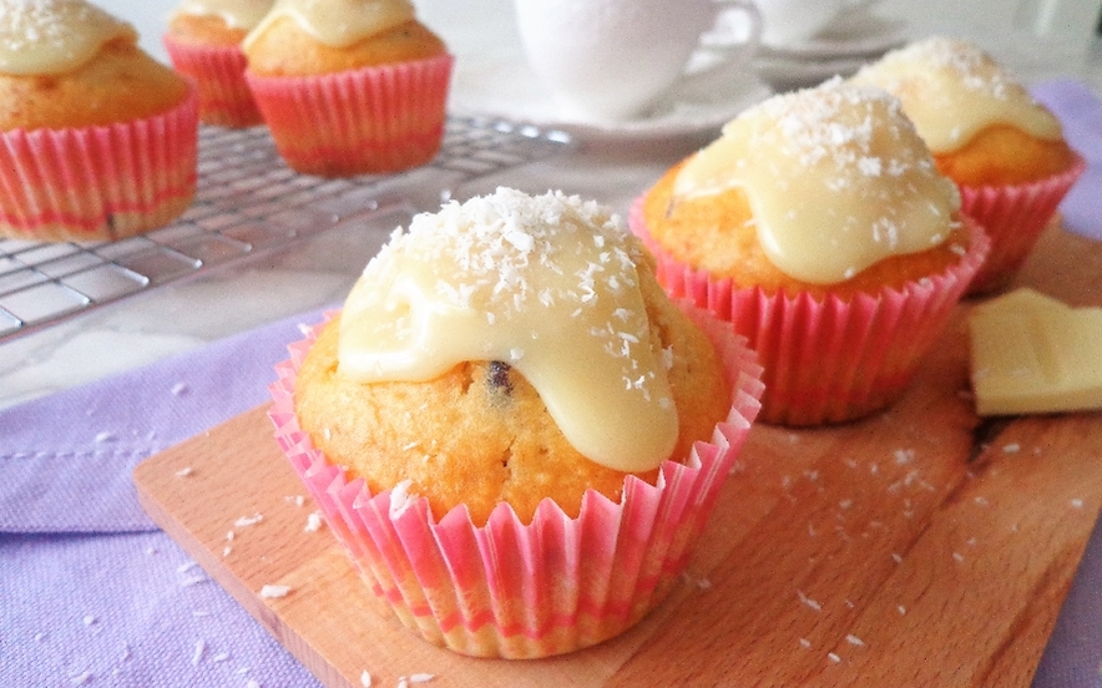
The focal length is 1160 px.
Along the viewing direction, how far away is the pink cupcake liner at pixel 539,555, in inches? Estimated at 6.3in.
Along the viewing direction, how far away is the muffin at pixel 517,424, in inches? Estimated at 6.4in.
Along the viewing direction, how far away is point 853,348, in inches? Estimated at 8.6in.
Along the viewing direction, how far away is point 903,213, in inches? Estimated at 8.4in.
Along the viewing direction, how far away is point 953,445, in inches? Estimated at 8.6in.
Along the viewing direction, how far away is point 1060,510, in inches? Estimated at 7.9in.
